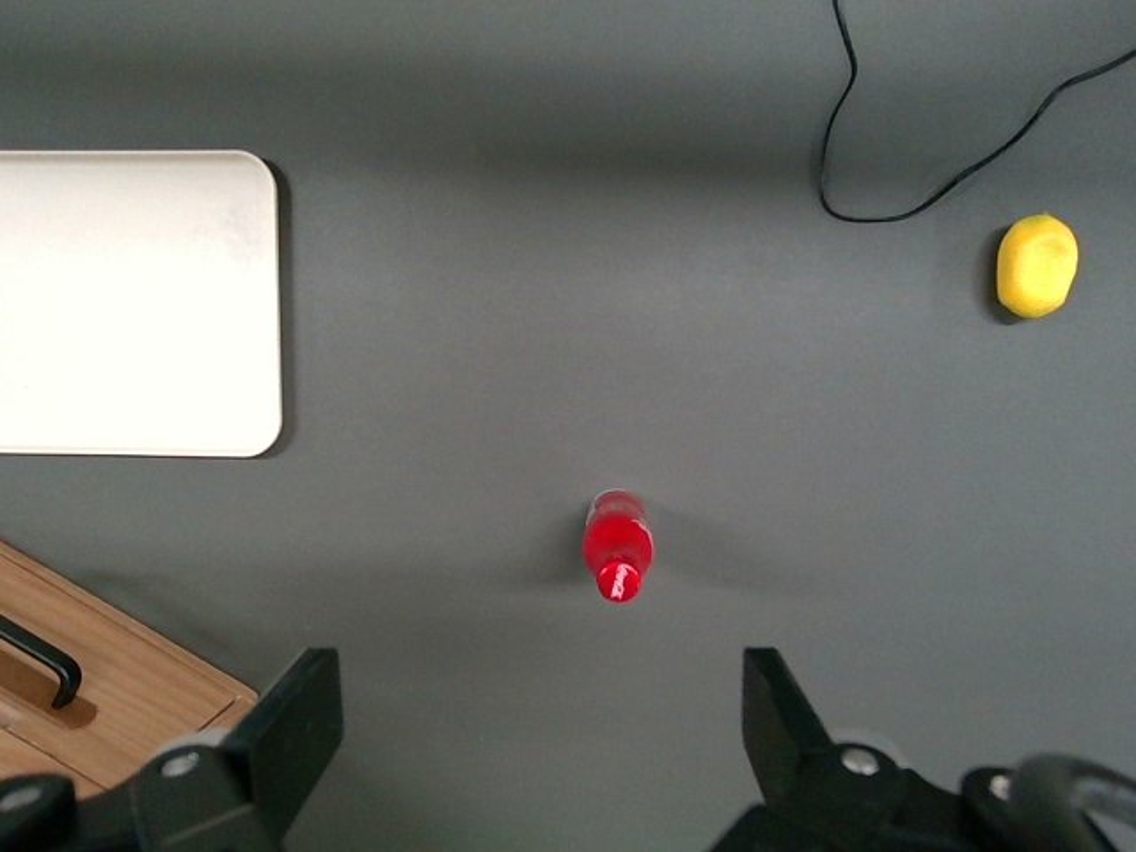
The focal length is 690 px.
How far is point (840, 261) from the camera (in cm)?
58.7
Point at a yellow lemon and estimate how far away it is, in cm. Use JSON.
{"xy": [1035, 267], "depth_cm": 54.2}
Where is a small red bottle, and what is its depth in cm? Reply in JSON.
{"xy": [620, 545], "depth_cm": 46.1}
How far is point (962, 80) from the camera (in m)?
0.571
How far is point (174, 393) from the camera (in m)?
0.616
